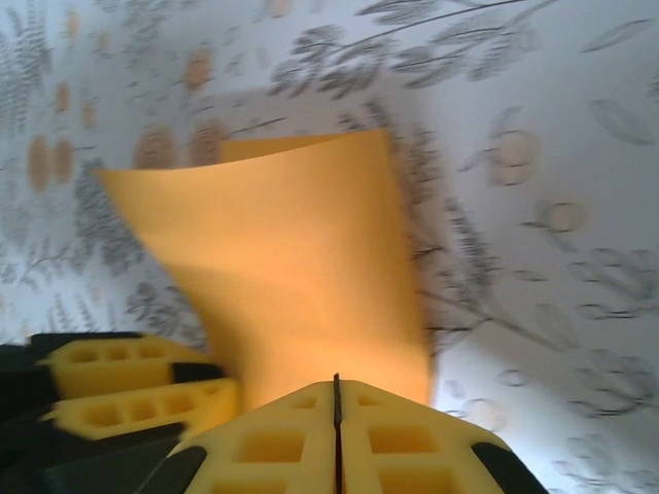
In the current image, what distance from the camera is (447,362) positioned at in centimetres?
11.2

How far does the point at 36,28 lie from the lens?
26.9cm

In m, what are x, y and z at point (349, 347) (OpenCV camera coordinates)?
(0.005, 0.031, 0.125)

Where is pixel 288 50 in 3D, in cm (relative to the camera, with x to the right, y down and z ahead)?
(-1.5, -6.9, 14.0)

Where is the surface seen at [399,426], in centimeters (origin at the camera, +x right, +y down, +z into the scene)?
(1.2, 3.2, 7.1)

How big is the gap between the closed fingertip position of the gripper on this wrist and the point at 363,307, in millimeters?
32

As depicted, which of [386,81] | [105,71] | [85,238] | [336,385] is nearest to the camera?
[336,385]

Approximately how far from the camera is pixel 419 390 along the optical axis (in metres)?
0.116

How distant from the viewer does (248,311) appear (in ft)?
0.457

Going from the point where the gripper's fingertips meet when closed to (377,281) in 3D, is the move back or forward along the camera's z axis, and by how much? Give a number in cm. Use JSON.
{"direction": "forward", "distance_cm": 2.3}

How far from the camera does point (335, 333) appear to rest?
4.96 inches

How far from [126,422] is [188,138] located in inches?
4.53

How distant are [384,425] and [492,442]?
0.059 ft

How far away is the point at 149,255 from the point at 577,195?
0.597ft

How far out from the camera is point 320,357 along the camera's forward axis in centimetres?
13.3

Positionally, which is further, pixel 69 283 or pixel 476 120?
pixel 69 283

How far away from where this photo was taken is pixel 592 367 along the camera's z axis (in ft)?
0.300

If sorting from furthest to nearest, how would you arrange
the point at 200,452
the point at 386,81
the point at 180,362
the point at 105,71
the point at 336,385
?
the point at 105,71, the point at 180,362, the point at 386,81, the point at 336,385, the point at 200,452

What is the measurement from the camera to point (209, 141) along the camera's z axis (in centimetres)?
16.7

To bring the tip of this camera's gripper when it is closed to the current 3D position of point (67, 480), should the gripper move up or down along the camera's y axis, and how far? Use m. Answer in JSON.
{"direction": "down", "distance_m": 0.024}

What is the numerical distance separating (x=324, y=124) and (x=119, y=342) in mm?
116

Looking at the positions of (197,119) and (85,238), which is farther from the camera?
(85,238)

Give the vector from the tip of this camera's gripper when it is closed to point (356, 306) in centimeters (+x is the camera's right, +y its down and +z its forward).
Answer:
(0.6, -1.8, 2.6)

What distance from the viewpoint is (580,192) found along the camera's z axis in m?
0.091

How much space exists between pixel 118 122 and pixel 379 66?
0.513ft

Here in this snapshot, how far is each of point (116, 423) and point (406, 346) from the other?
9.4 cm

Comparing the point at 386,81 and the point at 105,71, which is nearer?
the point at 386,81
